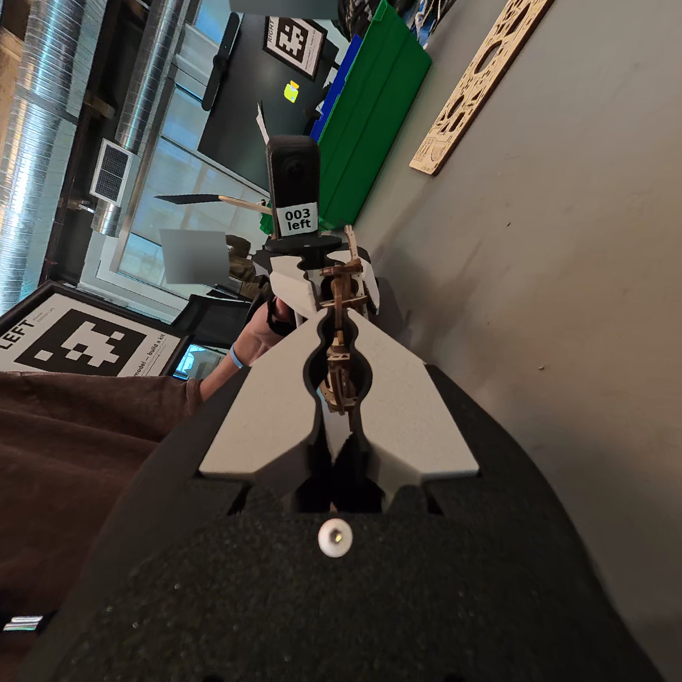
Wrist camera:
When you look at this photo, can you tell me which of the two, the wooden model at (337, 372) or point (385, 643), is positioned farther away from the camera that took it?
wooden model at (337, 372)
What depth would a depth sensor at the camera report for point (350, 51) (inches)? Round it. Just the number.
27
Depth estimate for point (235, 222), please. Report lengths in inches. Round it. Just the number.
183
